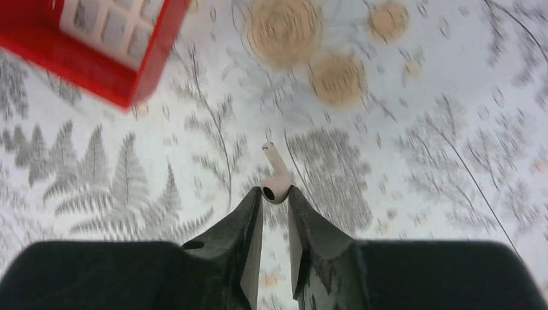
What's the z-distance of the point at x=122, y=84 from the camera? In centimeters, please. Roughly is fine. Return JSON.
=> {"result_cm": 14}
is the point at x=115, y=187 closer than 30 cm to the camera
Return JSON.
=> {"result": true}
How far back from the lens is the point at x=327, y=89? In centimeters, please. Roughly is fine. Return JSON.
=> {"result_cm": 16}
If I'm looking through this camera, how far away is the point at x=487, y=193? In centimeters, please. Roughly is fine. Return JSON.
=> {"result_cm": 19}
How far does the camera sit from the point at x=408, y=124? In centimeters, please. Roughly is fine. Return JSON.
=> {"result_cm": 17}
How far back from the lens is the point at x=13, y=192? In centimeters, please. Roughly is fine. Return JSON.
=> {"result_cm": 19}
